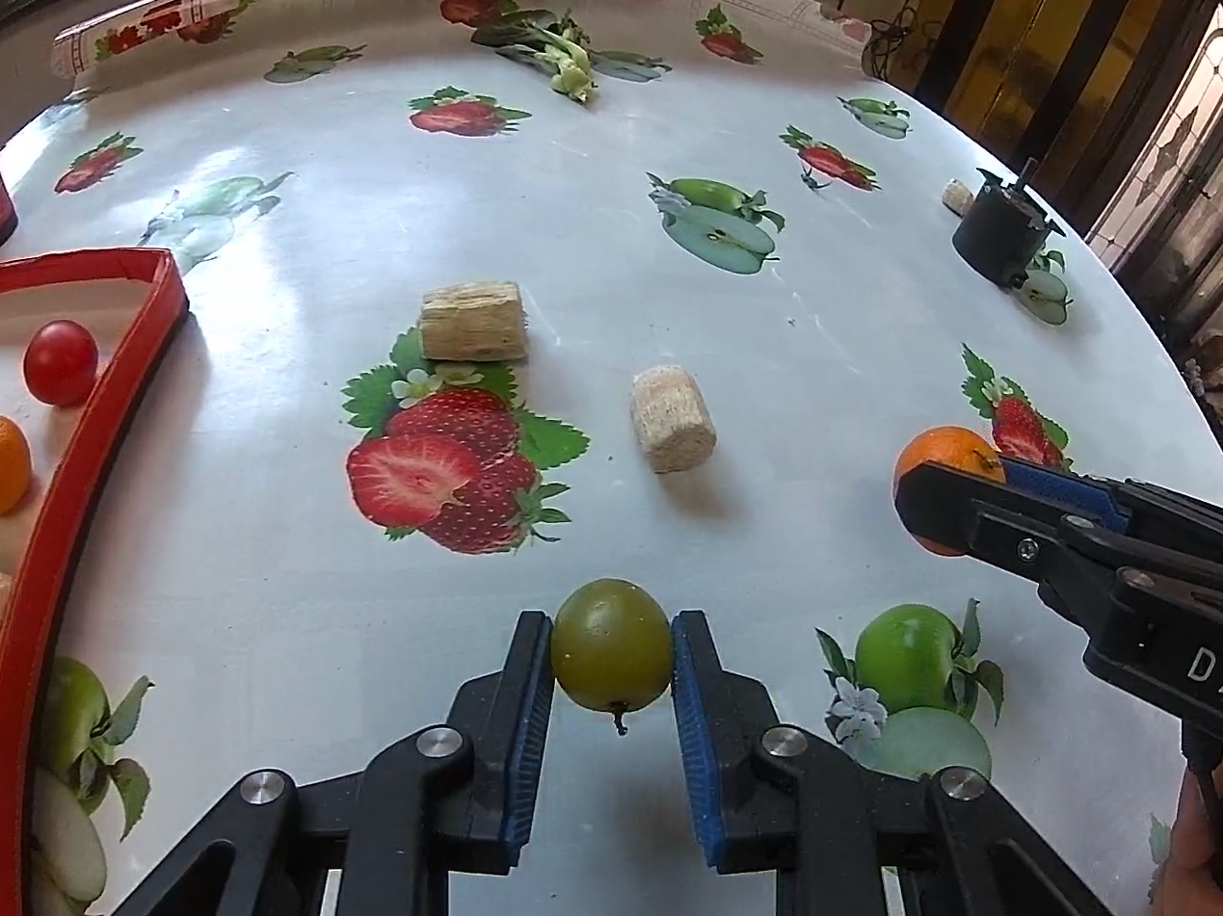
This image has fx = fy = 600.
Query: How wide must the gripper open to fit around the green fruit at column 609, row 628?
Result: 2.7 centimeters
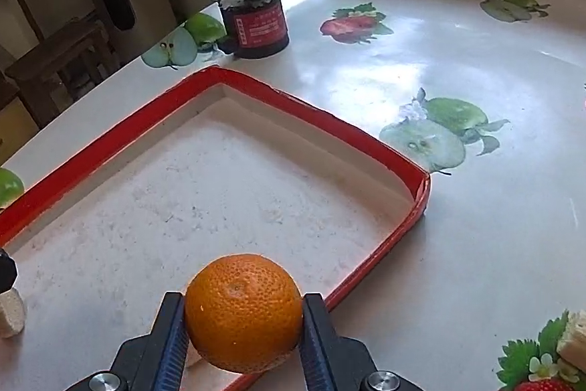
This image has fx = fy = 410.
Query: How wide must the gripper open to fit around the orange at column 242, row 304?
Result: 3.2 centimeters
